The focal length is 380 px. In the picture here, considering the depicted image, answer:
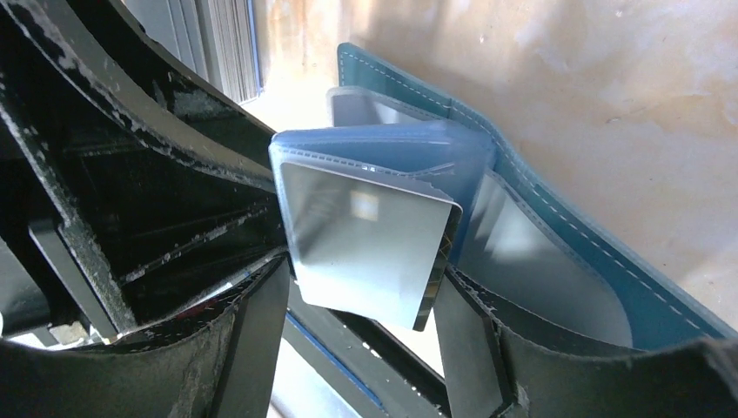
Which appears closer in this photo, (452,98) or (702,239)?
(702,239)

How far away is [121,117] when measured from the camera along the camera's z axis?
7.9 centimetres

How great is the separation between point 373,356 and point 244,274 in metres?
0.182

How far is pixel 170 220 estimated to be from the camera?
10.8 cm

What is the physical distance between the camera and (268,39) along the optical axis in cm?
19.0

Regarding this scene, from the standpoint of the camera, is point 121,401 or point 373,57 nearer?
point 121,401

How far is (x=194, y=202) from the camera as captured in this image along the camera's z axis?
110 millimetres

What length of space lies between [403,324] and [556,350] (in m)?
0.092

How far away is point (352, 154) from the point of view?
0.351 feet

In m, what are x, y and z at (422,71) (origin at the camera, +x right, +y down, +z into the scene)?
(0.020, -0.052, 0.141)

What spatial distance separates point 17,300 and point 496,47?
0.152 metres

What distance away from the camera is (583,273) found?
0.124 meters

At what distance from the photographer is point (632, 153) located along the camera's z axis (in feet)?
0.353

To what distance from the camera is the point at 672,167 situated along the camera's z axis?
10.3cm

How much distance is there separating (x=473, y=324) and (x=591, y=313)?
0.061m

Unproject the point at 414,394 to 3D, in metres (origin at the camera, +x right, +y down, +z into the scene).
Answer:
(0.033, 0.133, 0.271)
